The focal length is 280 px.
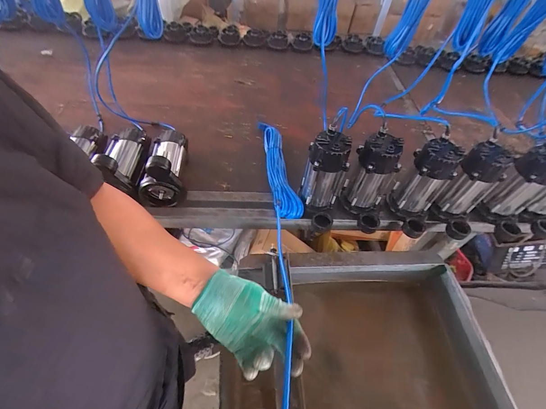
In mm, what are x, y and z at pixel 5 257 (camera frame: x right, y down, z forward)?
(-176, 35, 181)

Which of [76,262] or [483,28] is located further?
[483,28]

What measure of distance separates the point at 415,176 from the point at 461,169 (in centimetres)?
12.1

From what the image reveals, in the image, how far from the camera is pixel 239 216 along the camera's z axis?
77.3 cm

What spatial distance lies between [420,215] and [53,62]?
1.460m

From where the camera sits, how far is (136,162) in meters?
0.829

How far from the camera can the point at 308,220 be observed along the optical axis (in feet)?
2.560

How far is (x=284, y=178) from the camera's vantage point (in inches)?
31.31

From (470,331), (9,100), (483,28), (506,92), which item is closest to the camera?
(9,100)

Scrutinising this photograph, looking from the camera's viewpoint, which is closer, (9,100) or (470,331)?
(9,100)

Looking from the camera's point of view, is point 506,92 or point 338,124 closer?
point 338,124

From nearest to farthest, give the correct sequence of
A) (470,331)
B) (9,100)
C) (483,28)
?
(9,100), (470,331), (483,28)

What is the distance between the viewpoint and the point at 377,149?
639mm

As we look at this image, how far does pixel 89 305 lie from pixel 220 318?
0.167m

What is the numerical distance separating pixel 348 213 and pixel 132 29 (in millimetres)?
1349

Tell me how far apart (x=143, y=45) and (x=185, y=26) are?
0.879ft

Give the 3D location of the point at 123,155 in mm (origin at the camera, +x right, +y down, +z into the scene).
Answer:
(-438, -143, 804)

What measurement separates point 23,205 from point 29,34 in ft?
4.573

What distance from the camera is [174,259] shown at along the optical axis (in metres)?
0.391

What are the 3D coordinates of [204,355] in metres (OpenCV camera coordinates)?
(-0.297, 0.651, 1.190)

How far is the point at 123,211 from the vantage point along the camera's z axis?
0.391 meters

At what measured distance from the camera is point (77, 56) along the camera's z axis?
1.078 metres

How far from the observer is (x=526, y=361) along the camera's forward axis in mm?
1300
